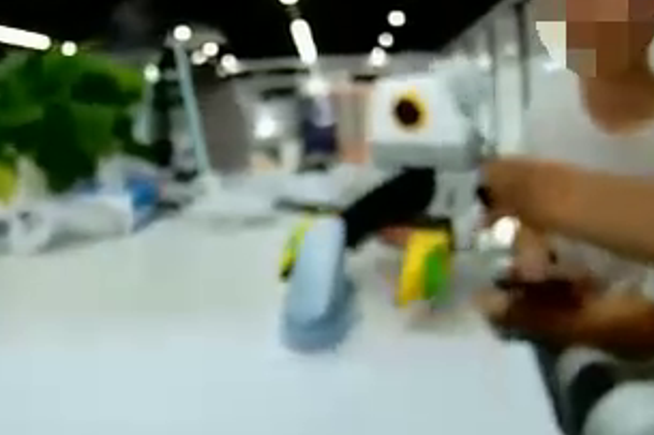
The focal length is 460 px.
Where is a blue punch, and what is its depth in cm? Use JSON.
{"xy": [320, 296], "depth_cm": 20.0}
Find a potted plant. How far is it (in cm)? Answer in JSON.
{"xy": [48, 114], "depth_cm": 47.2}
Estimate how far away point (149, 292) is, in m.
0.324
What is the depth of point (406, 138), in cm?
30.2
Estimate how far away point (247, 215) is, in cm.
55.1
